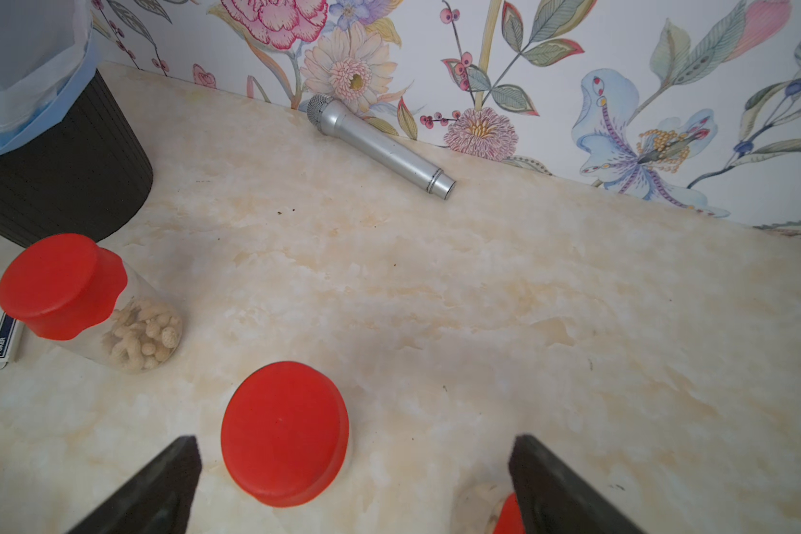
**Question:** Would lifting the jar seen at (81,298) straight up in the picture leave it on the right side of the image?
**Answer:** no

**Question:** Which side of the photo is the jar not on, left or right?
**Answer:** right

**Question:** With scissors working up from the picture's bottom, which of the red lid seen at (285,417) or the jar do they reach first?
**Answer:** the red lid

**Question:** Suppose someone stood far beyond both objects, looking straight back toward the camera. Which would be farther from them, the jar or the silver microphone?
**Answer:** the jar

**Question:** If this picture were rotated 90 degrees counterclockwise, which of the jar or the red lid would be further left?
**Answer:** the jar

